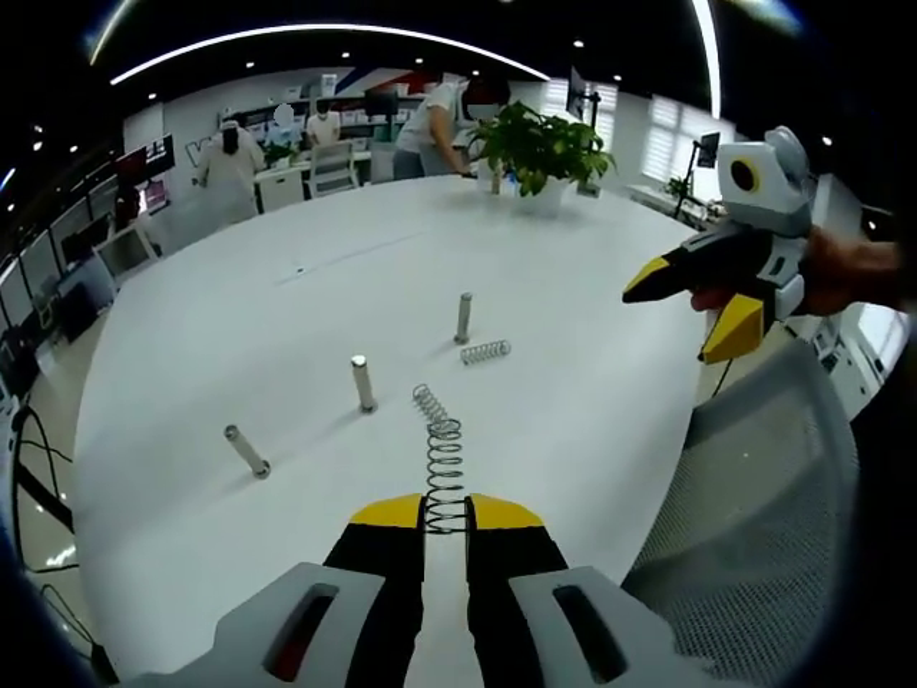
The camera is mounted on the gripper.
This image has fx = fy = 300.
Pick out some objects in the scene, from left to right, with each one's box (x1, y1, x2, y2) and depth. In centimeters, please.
metal bolt: [224, 424, 271, 479], 19.5 cm
green potted plant: [264, 142, 297, 168], 238.8 cm
white chair: [308, 140, 358, 198], 237.4 cm
metal bolt: [351, 354, 377, 414], 22.4 cm
white chair: [370, 140, 395, 185], 200.4 cm
metal bolt: [454, 292, 473, 345], 33.2 cm
green potted plant: [473, 102, 616, 212], 61.6 cm

